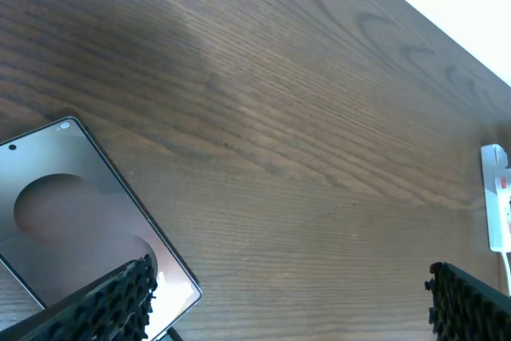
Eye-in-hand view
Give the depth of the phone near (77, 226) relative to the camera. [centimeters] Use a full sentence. The estimated depth of the phone near (77, 226) from the camera is 19.8 cm.
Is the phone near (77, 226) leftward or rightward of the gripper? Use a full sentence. The lateral correction needed for the phone near (77, 226) is to the left.
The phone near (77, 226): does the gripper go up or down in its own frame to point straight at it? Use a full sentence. To aim directly at the phone near (77, 226), the end effector must shift, in its own frame, down.
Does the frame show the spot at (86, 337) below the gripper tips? Yes.
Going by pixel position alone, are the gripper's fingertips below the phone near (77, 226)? Yes.
